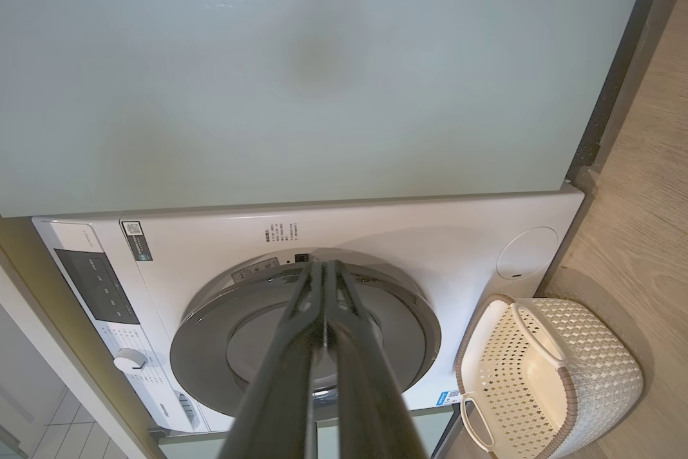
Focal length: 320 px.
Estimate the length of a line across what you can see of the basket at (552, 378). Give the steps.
Physical span ≈ 32.0 cm
Edge pixels: (457, 378), (642, 378)
Span in the image = 642 - 457 = 185 px
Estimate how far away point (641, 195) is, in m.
0.423
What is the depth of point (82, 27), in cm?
29.2
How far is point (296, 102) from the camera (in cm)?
35.5
